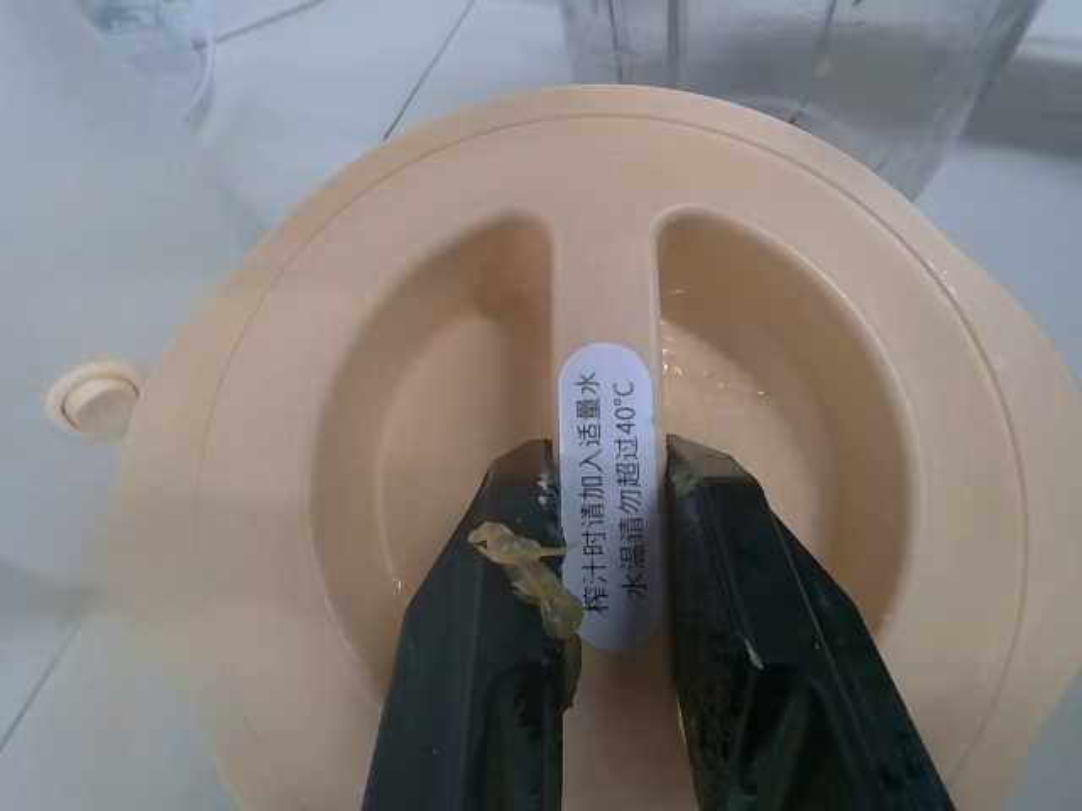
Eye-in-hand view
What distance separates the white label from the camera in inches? about 3 in
